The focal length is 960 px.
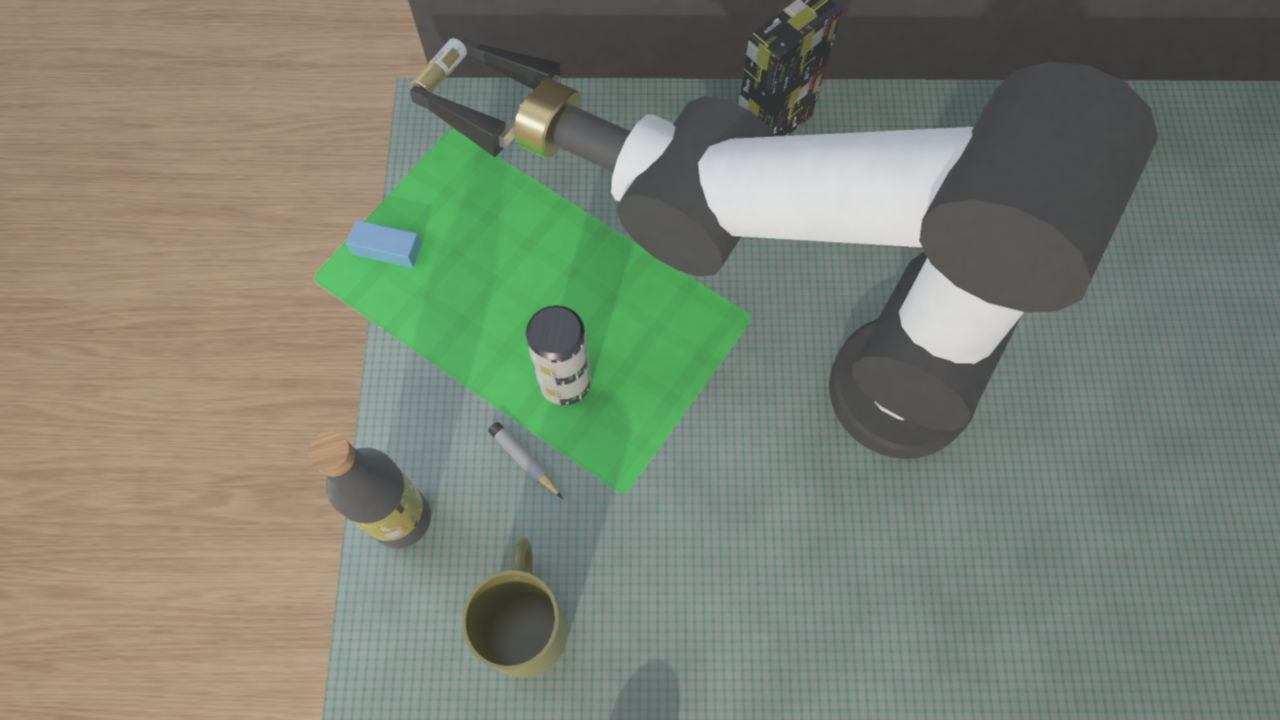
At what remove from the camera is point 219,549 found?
1.568 metres

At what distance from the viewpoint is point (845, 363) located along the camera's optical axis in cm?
94.6

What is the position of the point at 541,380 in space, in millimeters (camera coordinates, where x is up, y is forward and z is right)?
(-20, 915, -94)

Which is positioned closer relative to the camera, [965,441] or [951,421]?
[951,421]

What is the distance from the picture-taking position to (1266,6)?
3.996 feet

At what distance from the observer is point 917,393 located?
0.818 m

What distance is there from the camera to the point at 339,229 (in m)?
1.787

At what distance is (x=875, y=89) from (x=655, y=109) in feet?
0.843

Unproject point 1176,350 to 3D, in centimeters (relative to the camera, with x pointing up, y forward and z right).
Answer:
(1.0, 99.0, 55.6)

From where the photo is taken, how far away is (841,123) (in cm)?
109.2

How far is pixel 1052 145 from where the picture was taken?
1.871 feet

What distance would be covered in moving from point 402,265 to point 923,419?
557mm

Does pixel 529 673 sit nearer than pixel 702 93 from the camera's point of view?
Yes

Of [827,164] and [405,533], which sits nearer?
[827,164]

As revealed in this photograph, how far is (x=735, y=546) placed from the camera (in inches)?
36.00

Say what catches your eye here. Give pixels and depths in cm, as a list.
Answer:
- marker (522,457): 93.1 cm
- mug (515,620): 88.5 cm

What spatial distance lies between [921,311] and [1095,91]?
220mm

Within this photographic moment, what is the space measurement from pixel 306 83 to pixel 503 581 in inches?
56.17
